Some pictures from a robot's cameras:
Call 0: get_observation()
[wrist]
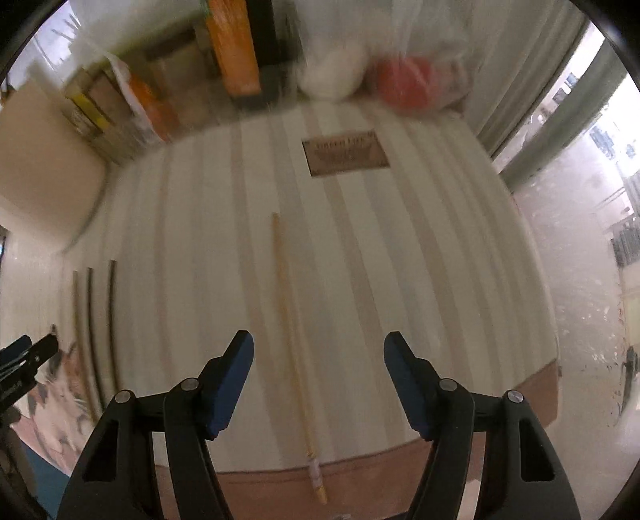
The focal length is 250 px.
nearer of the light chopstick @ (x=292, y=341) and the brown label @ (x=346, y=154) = The light chopstick.
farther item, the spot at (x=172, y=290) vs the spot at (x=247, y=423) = The spot at (x=172, y=290).
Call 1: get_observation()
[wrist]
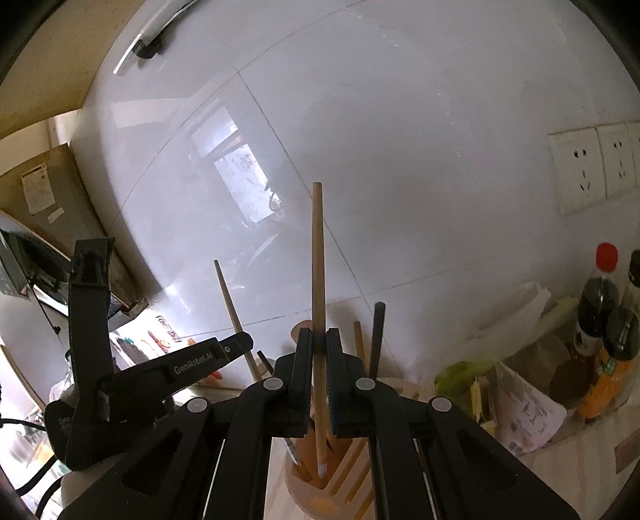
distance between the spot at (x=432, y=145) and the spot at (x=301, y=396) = 22 centimeters.
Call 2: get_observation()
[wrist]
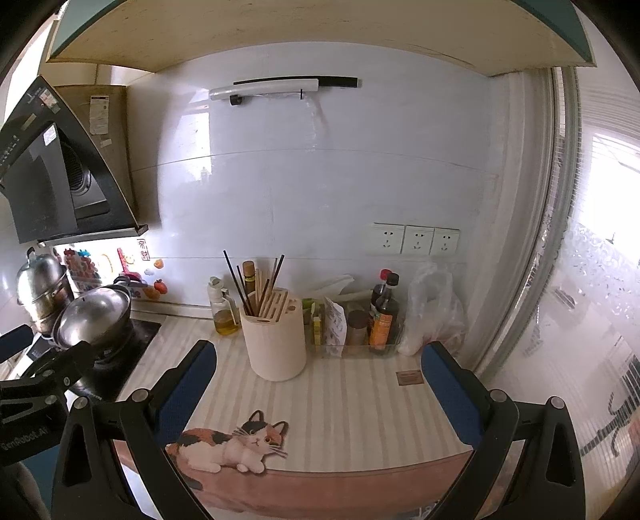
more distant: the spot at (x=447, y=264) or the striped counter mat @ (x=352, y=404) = The spot at (x=447, y=264).
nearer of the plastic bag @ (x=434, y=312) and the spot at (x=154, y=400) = The spot at (x=154, y=400).
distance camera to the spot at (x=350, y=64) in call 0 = 16 centimeters.
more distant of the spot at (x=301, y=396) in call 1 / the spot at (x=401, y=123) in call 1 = The spot at (x=401, y=123) in call 1.
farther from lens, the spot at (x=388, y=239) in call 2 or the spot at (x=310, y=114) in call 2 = The spot at (x=388, y=239) in call 2.
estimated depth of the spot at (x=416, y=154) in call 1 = 19 centimeters.
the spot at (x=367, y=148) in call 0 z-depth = 21 centimeters.
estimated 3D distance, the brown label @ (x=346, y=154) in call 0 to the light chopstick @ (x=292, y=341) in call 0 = 17 centimeters.
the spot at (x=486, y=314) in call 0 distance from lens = 17 centimeters.
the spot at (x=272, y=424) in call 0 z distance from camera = 15 centimeters.
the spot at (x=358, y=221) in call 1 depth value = 25 centimeters.
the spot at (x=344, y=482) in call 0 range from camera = 14 centimeters.
